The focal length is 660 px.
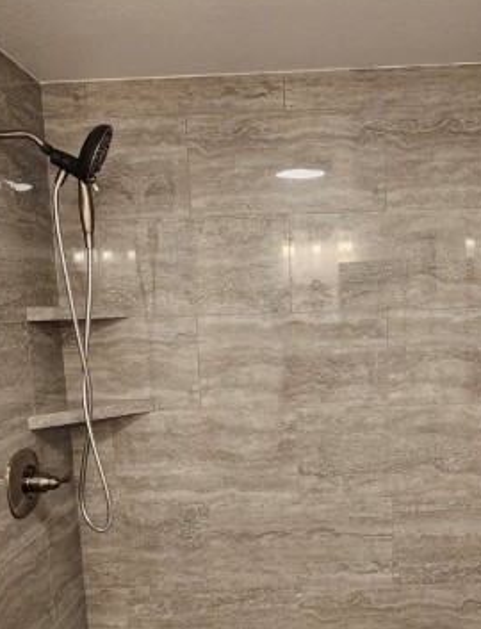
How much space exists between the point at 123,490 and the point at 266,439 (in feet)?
1.71

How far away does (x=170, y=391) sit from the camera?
2.20 m

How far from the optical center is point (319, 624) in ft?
6.94

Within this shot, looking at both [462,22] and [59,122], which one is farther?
[59,122]

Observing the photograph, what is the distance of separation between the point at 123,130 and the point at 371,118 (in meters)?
0.77

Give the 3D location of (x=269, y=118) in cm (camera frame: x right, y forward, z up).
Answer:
(10, 218, 59)

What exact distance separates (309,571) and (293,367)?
0.70 metres

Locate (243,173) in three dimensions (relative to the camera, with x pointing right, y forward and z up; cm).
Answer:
(2, 219, 42)

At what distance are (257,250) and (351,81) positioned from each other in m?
0.58

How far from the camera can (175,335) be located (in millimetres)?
2196

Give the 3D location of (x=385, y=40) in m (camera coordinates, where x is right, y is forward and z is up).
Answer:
(0.41, 1.94, 0.73)

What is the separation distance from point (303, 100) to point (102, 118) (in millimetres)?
633

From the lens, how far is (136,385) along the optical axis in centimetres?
222

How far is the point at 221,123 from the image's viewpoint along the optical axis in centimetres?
220

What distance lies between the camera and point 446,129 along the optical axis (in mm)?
2117

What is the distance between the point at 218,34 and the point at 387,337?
98 centimetres

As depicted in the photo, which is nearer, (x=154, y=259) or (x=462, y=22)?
(x=462, y=22)

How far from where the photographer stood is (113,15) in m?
1.80

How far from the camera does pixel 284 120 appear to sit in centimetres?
218

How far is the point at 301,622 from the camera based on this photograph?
6.97 feet
